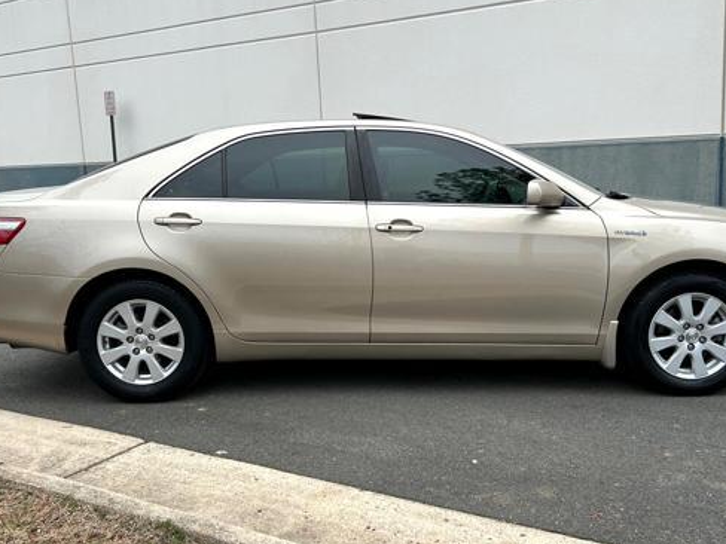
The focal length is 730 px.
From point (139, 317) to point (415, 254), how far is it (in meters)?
1.68

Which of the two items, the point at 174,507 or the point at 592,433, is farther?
the point at 592,433

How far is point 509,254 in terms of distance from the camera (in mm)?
4169

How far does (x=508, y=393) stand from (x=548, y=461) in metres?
0.97

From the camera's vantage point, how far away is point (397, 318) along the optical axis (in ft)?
14.1

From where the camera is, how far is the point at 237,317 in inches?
171

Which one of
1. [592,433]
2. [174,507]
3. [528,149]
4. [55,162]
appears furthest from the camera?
[55,162]

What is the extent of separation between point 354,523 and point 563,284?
1988mm

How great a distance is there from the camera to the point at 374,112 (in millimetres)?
12845

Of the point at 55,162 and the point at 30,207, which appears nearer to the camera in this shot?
the point at 30,207

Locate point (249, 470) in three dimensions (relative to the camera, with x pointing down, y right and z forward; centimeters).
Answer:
(90, -52, 336)

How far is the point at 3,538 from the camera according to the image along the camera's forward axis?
108 inches

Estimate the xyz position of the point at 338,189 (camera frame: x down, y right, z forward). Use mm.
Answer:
(-489, -144, 4343)

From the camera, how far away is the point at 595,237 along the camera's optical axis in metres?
4.14

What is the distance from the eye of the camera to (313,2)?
13.4 meters

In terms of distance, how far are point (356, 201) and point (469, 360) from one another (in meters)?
1.27

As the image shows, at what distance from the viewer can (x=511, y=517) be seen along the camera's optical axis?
2940 mm

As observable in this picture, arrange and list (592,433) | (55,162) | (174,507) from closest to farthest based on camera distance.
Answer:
(174,507), (592,433), (55,162)

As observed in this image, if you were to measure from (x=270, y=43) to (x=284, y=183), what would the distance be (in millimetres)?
10472

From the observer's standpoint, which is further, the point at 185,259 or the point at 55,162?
the point at 55,162

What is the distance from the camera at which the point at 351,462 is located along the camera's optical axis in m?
3.54

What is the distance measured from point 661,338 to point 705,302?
32 cm

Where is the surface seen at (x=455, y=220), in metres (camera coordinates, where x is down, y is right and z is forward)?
(-0.30, 0.53, 4.20)
